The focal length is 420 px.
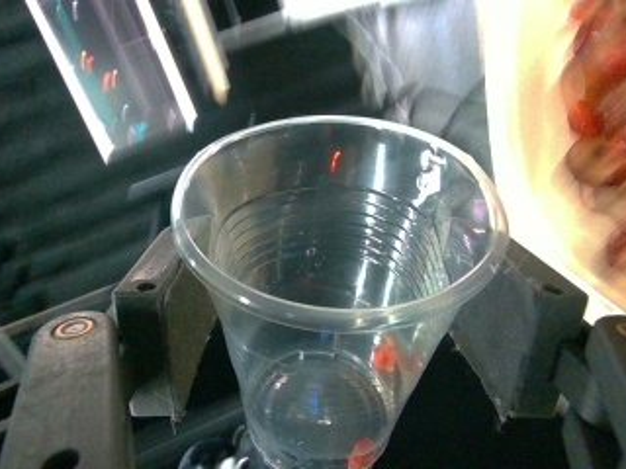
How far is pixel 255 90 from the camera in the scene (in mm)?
1803

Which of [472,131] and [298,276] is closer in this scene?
[298,276]

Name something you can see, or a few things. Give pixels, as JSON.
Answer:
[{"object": "clear plastic cup", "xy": [337, 284]}]

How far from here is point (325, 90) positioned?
1.886 metres

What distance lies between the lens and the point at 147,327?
0.243 feet

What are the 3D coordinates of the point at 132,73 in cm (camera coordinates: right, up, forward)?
(-61.0, 54.4, 138.4)

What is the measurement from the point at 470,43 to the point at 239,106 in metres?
0.951

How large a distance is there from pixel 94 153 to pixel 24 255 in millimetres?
561

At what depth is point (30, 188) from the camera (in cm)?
166.9

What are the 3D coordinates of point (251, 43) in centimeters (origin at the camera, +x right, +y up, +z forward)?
(-25.7, 79.2, 173.9)

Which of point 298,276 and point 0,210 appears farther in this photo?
point 0,210

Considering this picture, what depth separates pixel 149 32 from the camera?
1.356 meters

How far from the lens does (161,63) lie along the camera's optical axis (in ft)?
4.588

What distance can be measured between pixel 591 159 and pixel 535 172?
0.054 meters

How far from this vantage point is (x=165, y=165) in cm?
178.2

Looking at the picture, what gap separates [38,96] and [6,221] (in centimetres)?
54.7

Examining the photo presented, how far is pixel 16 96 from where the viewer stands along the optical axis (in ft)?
5.063

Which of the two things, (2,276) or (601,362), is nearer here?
(601,362)
